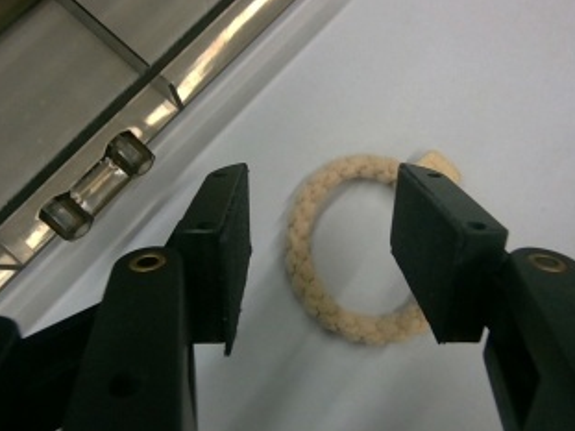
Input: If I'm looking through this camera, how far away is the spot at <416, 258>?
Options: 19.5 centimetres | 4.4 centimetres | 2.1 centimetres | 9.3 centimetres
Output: 9.3 centimetres
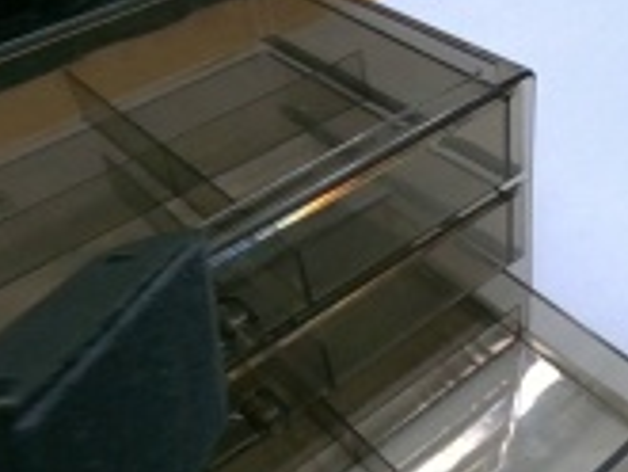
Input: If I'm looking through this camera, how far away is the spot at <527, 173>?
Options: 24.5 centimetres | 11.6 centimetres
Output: 24.5 centimetres
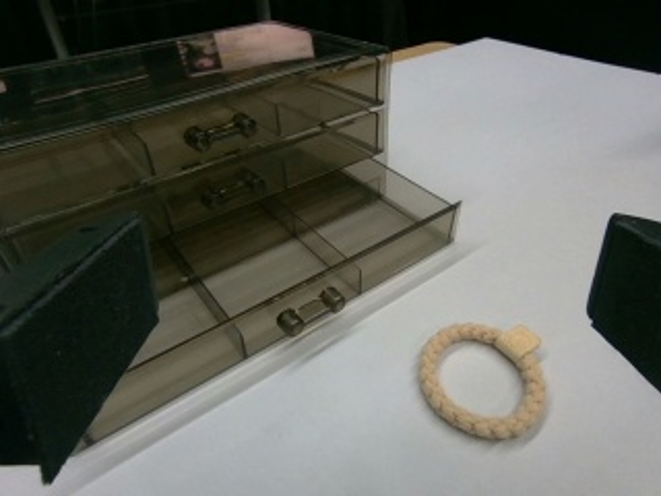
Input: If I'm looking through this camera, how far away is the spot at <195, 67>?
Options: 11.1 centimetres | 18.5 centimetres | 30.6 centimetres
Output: 30.6 centimetres
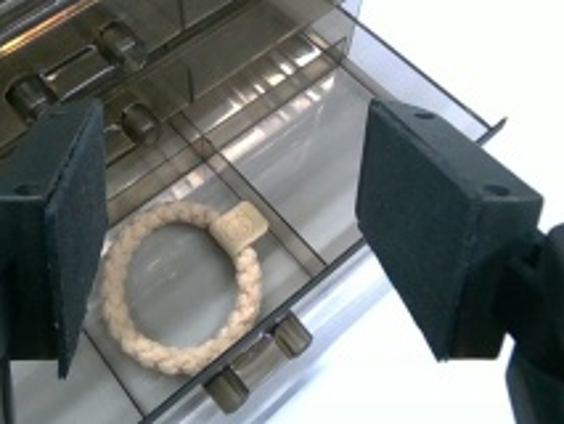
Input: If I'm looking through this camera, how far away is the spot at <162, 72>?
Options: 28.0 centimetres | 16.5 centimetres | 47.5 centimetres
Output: 16.5 centimetres
